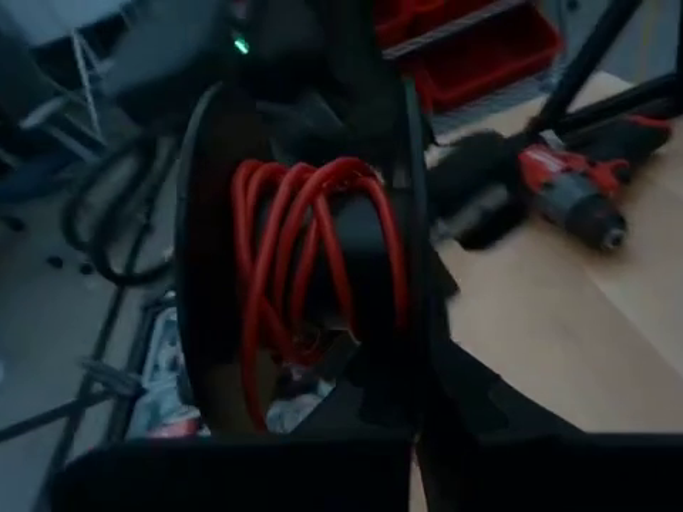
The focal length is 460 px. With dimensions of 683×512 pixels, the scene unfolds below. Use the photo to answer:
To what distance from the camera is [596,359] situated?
348mm

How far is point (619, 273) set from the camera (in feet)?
1.311

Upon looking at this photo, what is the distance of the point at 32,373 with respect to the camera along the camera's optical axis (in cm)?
215.6

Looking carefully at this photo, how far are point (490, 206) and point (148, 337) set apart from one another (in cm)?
48.3

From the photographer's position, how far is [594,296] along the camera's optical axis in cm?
39.2

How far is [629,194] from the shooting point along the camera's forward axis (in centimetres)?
47.1

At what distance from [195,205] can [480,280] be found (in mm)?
403

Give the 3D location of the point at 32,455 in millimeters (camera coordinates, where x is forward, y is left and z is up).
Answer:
(1737, 1125, -729)

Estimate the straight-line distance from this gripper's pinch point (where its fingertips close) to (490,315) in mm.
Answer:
339

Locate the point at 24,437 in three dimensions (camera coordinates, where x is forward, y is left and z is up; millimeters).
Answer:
(1839, 1216, -700)

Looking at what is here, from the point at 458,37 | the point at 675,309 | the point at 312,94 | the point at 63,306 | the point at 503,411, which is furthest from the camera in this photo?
the point at 63,306

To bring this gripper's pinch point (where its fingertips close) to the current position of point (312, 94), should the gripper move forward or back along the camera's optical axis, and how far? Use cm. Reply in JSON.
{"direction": "forward", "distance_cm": 15.0}

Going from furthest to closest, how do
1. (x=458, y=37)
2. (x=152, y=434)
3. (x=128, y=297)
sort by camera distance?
(x=128, y=297) > (x=458, y=37) > (x=152, y=434)

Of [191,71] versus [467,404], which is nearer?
[467,404]

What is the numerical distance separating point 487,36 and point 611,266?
5.750 ft

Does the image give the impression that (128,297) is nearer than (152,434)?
No

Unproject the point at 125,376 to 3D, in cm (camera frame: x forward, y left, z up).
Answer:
(51.1, 23.2, -13.0)

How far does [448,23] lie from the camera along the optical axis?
1.716 m

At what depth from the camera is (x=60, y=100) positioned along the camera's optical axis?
8.069 feet

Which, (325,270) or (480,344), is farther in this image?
(480,344)

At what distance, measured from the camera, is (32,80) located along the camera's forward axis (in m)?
2.460

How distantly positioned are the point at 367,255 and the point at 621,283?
0.378 metres

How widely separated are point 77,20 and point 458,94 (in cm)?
390.0

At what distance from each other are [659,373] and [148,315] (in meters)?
0.556

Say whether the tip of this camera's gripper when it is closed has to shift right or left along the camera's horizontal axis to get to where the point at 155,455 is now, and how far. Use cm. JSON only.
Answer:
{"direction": "left", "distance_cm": 3.2}

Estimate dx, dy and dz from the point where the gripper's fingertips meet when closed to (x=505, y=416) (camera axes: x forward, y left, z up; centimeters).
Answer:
(-4.8, -0.5, -0.2)

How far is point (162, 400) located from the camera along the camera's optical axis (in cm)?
47.0
